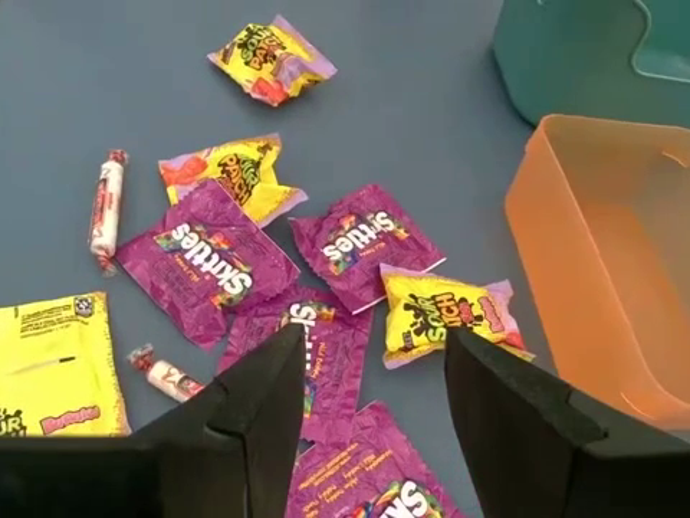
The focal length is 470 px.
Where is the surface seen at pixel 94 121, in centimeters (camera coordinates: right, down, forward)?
(-16.7, -9.1, 30.6)

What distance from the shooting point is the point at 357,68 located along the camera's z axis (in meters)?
0.392

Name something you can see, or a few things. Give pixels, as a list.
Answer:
- yellow packet [440, 320]

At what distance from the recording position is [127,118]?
1.029ft

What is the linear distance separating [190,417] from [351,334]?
195mm

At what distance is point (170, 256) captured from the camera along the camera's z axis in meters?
0.253

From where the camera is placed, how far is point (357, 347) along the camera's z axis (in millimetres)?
250

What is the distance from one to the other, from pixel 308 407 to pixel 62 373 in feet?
0.376

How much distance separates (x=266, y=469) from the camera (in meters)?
0.067

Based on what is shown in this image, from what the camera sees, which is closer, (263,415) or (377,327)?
(263,415)

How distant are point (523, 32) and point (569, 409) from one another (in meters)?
0.383

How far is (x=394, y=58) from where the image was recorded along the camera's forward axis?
1.344 feet

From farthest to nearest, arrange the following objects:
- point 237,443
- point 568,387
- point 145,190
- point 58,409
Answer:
point 145,190 > point 58,409 > point 568,387 > point 237,443

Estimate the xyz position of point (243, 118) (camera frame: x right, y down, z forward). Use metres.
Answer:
(-0.073, -0.101, 0.334)

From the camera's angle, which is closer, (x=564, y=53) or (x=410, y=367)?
(x=410, y=367)

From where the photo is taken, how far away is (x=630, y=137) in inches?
12.11

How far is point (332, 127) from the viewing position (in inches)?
13.64

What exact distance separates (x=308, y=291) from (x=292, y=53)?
0.190 metres
